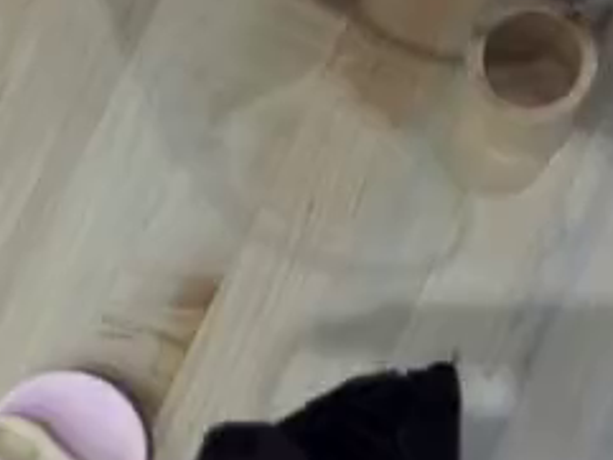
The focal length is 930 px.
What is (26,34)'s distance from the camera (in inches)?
20.00

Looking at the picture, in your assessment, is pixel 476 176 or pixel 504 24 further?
pixel 476 176

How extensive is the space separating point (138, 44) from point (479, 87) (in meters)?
0.18

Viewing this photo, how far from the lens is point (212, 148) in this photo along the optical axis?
18.96 inches

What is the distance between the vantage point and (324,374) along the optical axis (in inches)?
17.83

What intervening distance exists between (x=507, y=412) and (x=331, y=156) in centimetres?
15.4

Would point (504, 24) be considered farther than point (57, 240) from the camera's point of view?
No

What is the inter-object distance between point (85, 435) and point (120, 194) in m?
0.12

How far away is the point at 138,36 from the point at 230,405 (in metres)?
0.19

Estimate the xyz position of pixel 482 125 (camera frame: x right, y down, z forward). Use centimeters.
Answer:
(8.4, -5.0, 44.3)

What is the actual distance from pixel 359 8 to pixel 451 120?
0.07m

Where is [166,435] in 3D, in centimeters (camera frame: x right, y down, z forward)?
(-6.7, 10.1, 46.1)

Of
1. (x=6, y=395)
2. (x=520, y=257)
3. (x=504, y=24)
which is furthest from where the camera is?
(x=6, y=395)

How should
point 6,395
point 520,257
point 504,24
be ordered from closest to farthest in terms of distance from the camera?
point 504,24 → point 520,257 → point 6,395

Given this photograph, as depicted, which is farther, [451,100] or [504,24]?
[451,100]

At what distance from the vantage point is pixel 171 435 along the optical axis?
46.0cm

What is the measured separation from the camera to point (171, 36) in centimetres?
49.5

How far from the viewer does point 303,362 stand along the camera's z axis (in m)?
0.46

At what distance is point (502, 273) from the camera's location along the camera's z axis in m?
0.45

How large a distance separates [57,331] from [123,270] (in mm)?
44

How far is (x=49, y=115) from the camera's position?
0.50m

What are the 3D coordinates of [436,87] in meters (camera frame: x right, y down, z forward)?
(0.066, -0.071, 0.469)

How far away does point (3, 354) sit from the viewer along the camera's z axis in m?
0.48
